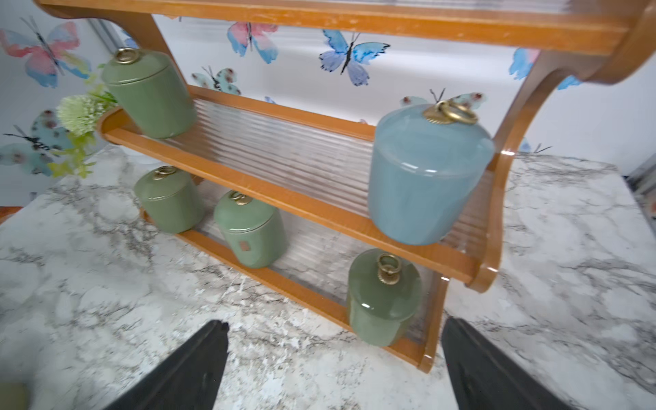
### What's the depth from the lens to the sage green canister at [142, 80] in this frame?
0.251 meters

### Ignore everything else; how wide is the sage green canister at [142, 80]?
0.073 meters

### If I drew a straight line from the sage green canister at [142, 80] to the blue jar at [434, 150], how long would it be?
0.306 meters

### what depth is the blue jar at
0.137 meters

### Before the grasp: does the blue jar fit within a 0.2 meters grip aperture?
yes

